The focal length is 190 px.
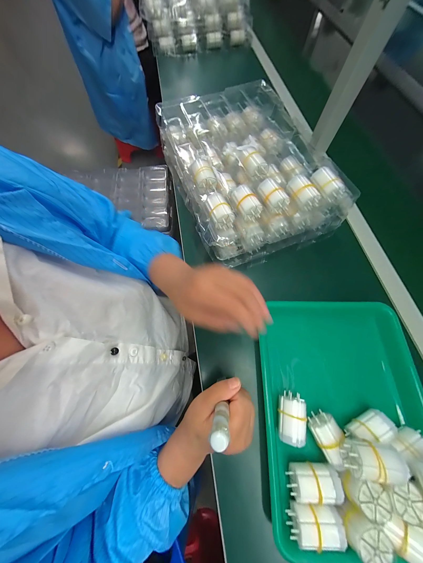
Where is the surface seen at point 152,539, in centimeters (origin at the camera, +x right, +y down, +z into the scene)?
(-6.8, 29.9, 21.5)

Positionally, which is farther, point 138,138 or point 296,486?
point 138,138

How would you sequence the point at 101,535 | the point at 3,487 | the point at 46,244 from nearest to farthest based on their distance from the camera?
the point at 3,487 → the point at 46,244 → the point at 101,535

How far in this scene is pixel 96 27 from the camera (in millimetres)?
967

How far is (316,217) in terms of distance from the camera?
0.376m

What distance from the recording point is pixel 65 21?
0.989 meters

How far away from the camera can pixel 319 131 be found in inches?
20.24

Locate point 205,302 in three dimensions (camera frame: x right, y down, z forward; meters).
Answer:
(-0.007, 0.023, 0.209)

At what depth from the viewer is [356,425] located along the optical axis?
27.8 centimetres

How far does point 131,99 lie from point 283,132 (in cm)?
134.8

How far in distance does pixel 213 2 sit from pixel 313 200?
3.618ft

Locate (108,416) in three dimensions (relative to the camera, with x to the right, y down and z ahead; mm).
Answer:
(-108, 142, 196)

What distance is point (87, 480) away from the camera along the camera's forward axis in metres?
0.153

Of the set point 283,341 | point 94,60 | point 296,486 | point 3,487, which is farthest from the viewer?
point 94,60

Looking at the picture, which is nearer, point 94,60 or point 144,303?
point 144,303

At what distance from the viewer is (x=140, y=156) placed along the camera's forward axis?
1623mm

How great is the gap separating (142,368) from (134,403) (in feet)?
0.130

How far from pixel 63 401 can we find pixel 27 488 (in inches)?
2.12

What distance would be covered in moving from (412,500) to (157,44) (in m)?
1.465

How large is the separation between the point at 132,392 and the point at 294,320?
29.0cm

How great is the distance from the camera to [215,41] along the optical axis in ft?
2.701

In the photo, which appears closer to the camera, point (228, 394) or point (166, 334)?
point (228, 394)

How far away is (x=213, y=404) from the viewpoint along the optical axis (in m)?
0.225
